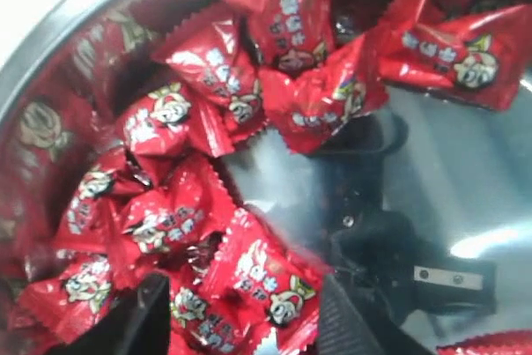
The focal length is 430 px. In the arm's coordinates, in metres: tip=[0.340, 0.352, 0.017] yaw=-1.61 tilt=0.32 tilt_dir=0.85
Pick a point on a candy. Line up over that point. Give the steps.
Candy: pixel (290, 32)
Going straight down, the gripper lands at: (253, 293)
Error right in the image ≈ 0.008 m
Error up in the image ≈ 0.073 m
Image right, in the arm's axes = (cos(yaw), sin(yaw)) = (cos(-1.61), sin(-1.61)) = (-0.039, -0.999)
Image up, in the arm's axes = (-sin(yaw), cos(yaw)) = (0.999, -0.039)
Move = error right × image right + error up × image up = 0.008 × (-0.039, -0.999) + 0.073 × (0.999, -0.039) = (0.073, -0.011) m
New position = tip + move = (0.340, 0.352) + (0.073, -0.011) = (0.413, 0.341) m
Distance to move = √(0.073² + (-0.011)²) = 0.074 m
Already lined up (within 0.02 m)? 0.074 ≥ 0.02, so no
